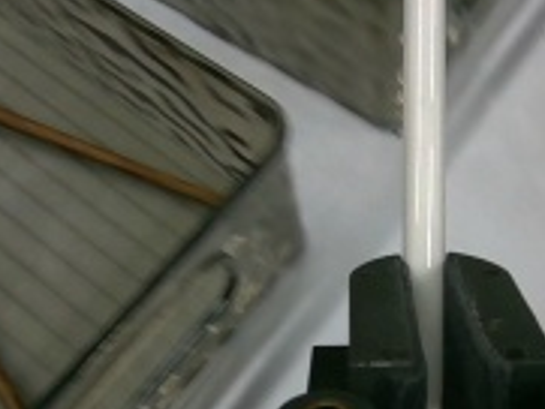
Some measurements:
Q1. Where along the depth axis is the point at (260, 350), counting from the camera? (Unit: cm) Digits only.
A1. 21.8

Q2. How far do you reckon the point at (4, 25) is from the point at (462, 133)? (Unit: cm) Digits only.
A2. 18.5

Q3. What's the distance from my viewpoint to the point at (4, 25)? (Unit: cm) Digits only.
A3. 28.3

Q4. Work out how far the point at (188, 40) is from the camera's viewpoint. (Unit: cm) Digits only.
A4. 27.2

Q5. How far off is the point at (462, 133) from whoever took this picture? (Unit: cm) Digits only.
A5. 23.9

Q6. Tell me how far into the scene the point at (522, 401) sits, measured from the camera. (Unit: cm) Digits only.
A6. 6.7

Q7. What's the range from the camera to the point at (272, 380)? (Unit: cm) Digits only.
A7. 21.4

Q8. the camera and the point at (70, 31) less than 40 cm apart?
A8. Yep.

